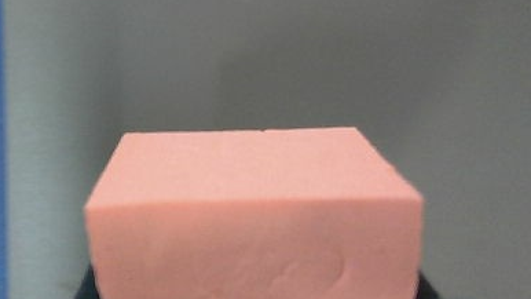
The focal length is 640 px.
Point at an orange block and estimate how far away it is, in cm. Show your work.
Pixel: (255, 252)
Opposite edges: (98, 286), (416, 286)
Size in the image = 416 − 98 = 318 px
Real size ≈ 6.0 cm
Distance from the camera = focal length × real size / size in the image = 640 × 6.0 / 318 = 12.1 cm
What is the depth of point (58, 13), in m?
0.234
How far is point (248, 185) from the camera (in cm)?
12.5
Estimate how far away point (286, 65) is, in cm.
23.4
